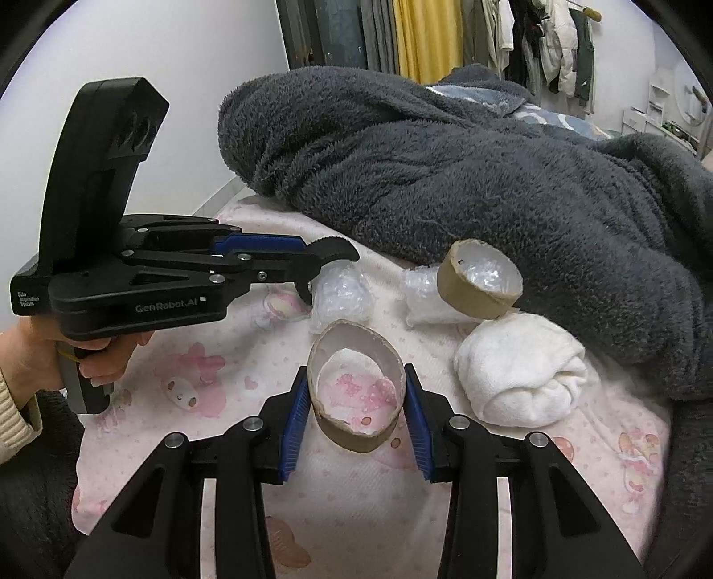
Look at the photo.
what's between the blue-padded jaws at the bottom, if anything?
a cardboard ring
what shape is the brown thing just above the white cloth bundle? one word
Ring
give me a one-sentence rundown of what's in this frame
A bed with a pink cartoon-print sheet and a dark grey fleecy blanket, with cardboard rings, clear plastic bundles and a rolled white cloth on it, while a hand holds a second black gripper at the left.
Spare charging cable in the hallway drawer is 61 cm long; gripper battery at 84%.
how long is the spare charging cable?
61 cm
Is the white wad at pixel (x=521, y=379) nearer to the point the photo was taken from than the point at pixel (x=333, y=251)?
Yes.
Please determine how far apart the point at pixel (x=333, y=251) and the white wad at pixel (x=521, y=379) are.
About 5.1 inches.
